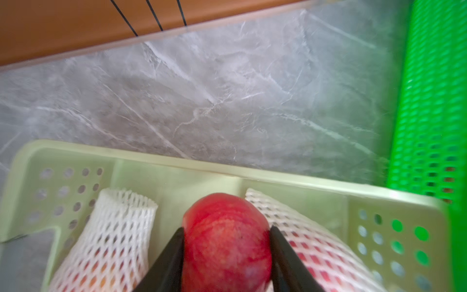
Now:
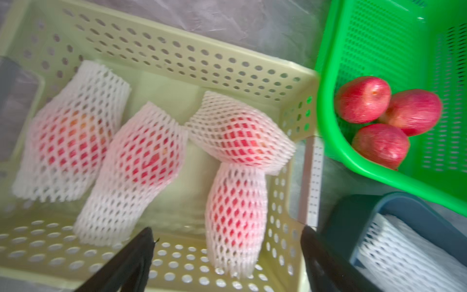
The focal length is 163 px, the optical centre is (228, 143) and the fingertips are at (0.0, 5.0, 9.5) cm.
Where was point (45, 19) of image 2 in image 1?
[51, 163]
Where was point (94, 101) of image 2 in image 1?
[115, 254]
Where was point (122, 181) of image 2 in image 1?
out of view
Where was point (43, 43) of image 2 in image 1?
[53, 189]
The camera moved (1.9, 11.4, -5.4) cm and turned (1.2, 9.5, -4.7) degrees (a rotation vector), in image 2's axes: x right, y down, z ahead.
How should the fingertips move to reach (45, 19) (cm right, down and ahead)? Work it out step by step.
Same point in image 1: (51, 163)
Lens distortion: small
Corrected for the turn = (51, 163) rotated by (-1.2, -9.5, 4.7) degrees = (-24, 152)
Parallax in y = 152 - 19 = 133 px
Pixels from centre = 152 - 143 = 9 px
Depth = (focal length * move down - pixels from centre * move ahead) / parallax = (163 * 11.4 - 9 * (-5.4)) / 133 = (1858.2 - (-48.6)) / 133 = 1906.8 / 133 = 14.3 cm
Right of the camera: about -16.1 cm
Down from the camera: about -10.2 cm
Offset = (right, down, depth) - fingertips = (-16.1, -10.2, 14.3) - (0.0, 5.0, 9.5) = (-16.1, -15.2, 4.8) cm
Between the fingers? no
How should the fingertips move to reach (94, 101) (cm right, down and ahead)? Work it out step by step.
Same point in image 1: (115, 254)
Lens distortion: small
Corrected for the turn = (115, 254) rotated by (-1.2, -9.5, 4.7) degrees = (56, 264)
Parallax in y = 264 - 101 = 163 px
Pixels from centre = 264 - 143 = 121 px
Depth = (focal length * move down - pixels from centre * move ahead) / parallax = (163 * 11.4 - 121 * (-5.4)) / 163 = (1858.2 - (-653.4)) / 163 = 2511.6 / 163 = 15.4 cm
Right of the camera: about -12.6 cm
Down from the camera: about -3.7 cm
Offset = (right, down, depth) - fingertips = (-12.6, -3.7, 15.4) - (0.0, 5.0, 9.5) = (-12.6, -8.7, 5.9) cm
Between the fingers? no
